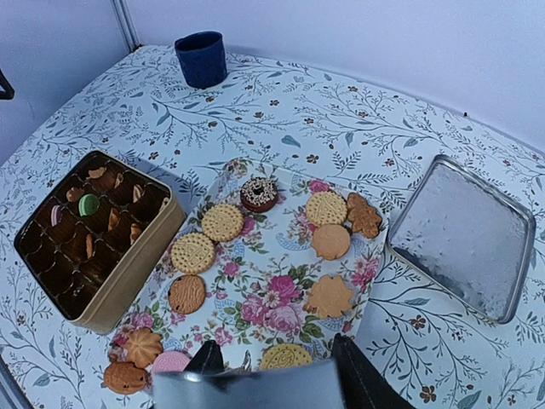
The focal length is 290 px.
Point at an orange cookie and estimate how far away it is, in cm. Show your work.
Position in the image: (332, 238)
Edges: (312, 242), (350, 242)
Span in the image = 350 − 312 = 38 px
Real span ≈ 4.0 cm
Depth = focal length × real span ÷ span in the image = 290 × 4.0 ÷ 38 = 30.5 cm
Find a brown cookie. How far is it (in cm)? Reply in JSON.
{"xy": [188, 290], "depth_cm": 27.9}
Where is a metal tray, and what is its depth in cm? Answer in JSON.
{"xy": [461, 232], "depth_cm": 30.4}
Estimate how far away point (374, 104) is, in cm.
45.1
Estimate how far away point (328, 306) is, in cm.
25.6
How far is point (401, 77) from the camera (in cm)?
47.5
